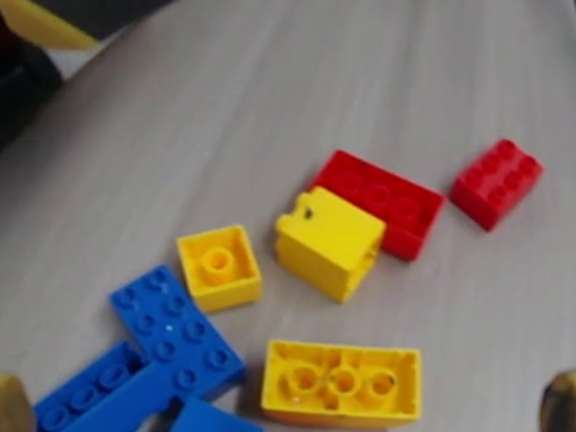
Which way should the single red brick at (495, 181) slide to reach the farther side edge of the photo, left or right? left
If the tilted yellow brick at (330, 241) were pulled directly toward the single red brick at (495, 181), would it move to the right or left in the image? right
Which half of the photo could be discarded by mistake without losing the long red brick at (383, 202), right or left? left
